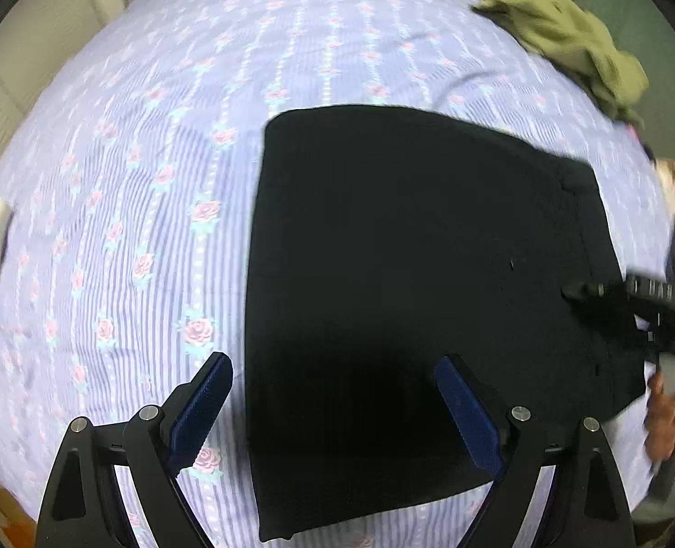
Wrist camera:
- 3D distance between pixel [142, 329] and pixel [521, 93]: 51 cm
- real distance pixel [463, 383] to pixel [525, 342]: 12 cm
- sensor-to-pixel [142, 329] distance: 17 cm
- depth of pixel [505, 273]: 18 cm
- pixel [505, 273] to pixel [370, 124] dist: 15 cm
